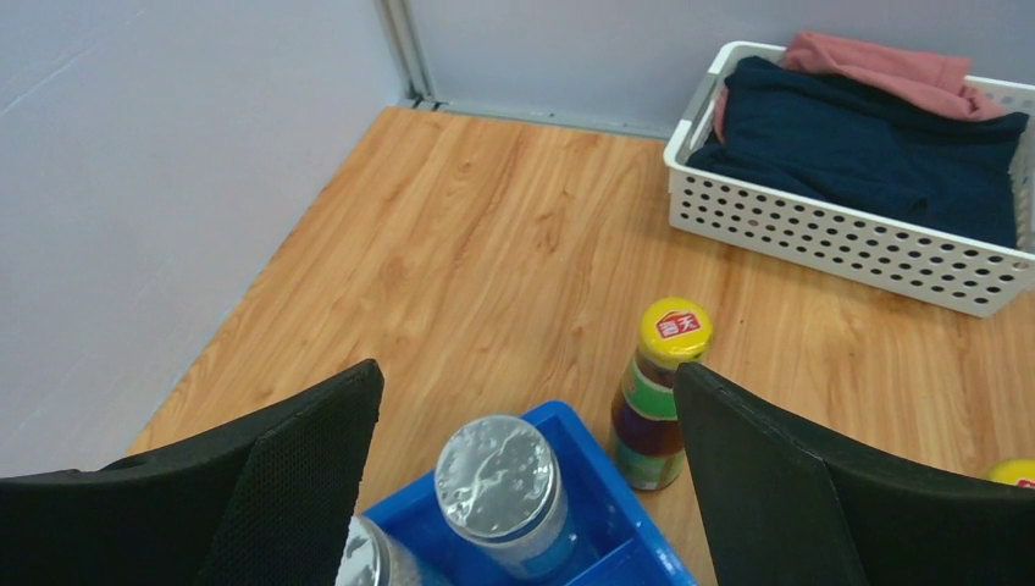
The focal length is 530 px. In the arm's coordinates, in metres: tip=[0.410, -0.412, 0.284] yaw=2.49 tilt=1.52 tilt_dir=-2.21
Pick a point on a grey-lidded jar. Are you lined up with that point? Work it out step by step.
Grey-lidded jar: pixel (501, 495)
Where the gripper would land if lowered vertically: (569, 503)
Gap right in the picture ~ -0.028 m
Gap up in the picture ~ -0.003 m
Picture right, in the arm's axes = (cos(yaw), sin(yaw)) = (cos(2.49), sin(2.49)) = (-0.795, 0.606)
Picture up, in the arm's axes = (-sin(yaw), cos(yaw)) = (-0.606, -0.795)
Move = gap right * picture right + gap up * picture up = -0.028 * (-0.795, 0.606) + (-0.003) * (-0.606, -0.795) = (0.024, -0.015) m
Target = tip + move = (0.410, -0.412) + (0.024, -0.015) = (0.434, -0.427) m
Distance to move = sqrt(0.024**2 + (-0.015)**2) = 0.028 m
Lined up (within 0.02 m)? 0.028 >= 0.02, so no
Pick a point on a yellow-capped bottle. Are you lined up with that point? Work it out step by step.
Yellow-capped bottle: pixel (645, 442)
Where the gripper would land if lowered vertically: (569, 503)
Gap right in the picture ~ 0.042 m
Gap up in the picture ~ 0.041 m
Picture right, in the arm's axes = (cos(yaw), sin(yaw)) = (cos(2.49), sin(2.49)) = (-0.795, 0.606)
Picture up, in the arm's axes = (-sin(yaw), cos(yaw)) = (-0.606, -0.795)
Move = gap right * picture right + gap up * picture up = 0.042 * (-0.795, 0.606) + 0.041 * (-0.606, -0.795) = (-0.058, -0.007) m
Target = tip + move = (0.410, -0.412) + (-0.058, -0.007) = (0.352, -0.419) m
Distance to move = sqrt((-0.058)**2 + (-0.007)**2) = 0.058 m
Lined up (within 0.02 m)? 0.058 >= 0.02, so no
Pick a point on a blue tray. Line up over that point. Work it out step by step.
Blue tray: pixel (626, 556)
Where the gripper would land if lowered vertically: (569, 503)
Gap right in the picture ~ 0.026 m
Gap up in the picture ~ -0.010 m
Picture right, in the arm's axes = (cos(yaw), sin(yaw)) = (cos(2.49), sin(2.49)) = (-0.795, 0.606)
Picture up, in the arm's axes = (-sin(yaw), cos(yaw)) = (-0.606, -0.795)
Move = gap right * picture right + gap up * picture up = 0.026 * (-0.795, 0.606) + (-0.010) * (-0.606, -0.795) = (-0.015, 0.024) m
Target = tip + move = (0.410, -0.412) + (-0.015, 0.024) = (0.395, -0.388) m
Distance to move = sqrt((-0.015)**2 + 0.024**2) = 0.028 m
Already lined up (within 0.02 m)? 0.028 >= 0.02, so no
